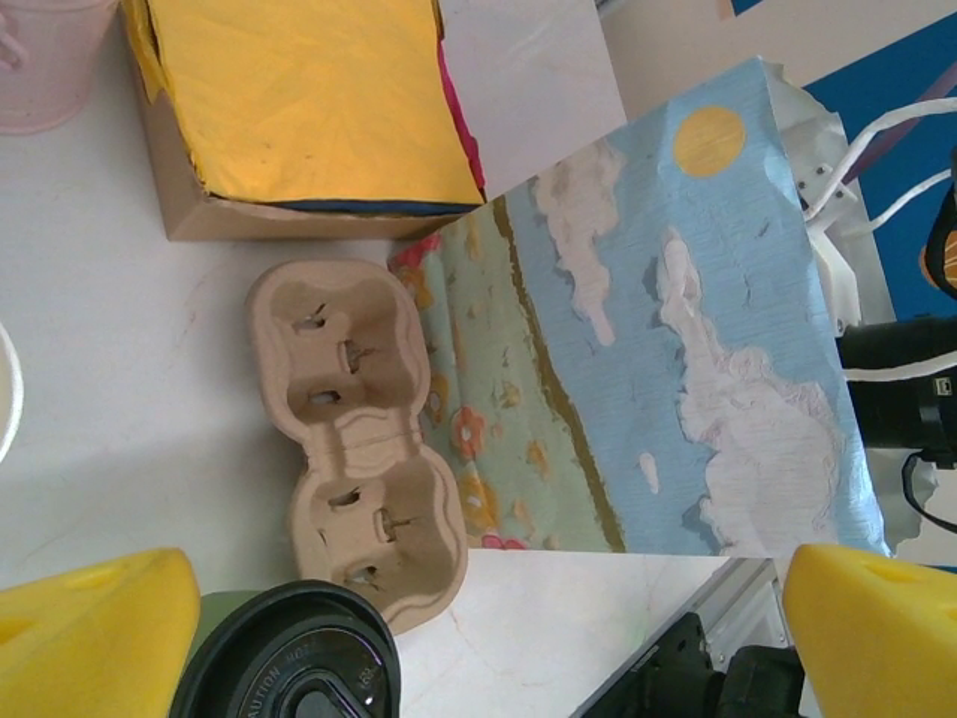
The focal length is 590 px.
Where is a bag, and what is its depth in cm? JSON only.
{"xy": [658, 344], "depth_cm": 27.2}
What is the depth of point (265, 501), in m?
0.333
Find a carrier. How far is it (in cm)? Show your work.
Position in the image: (359, 434)
Opposite edges: (322, 261), (399, 633)
Size in the image = √((399 − 322)² + (633 − 261)²) = 380 px
Real size ≈ 20.9 cm
Depth = focal length × real size / size in the image = 590 × 20.9 / 380 = 32.5 cm
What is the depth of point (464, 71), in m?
0.527
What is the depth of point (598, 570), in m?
0.515
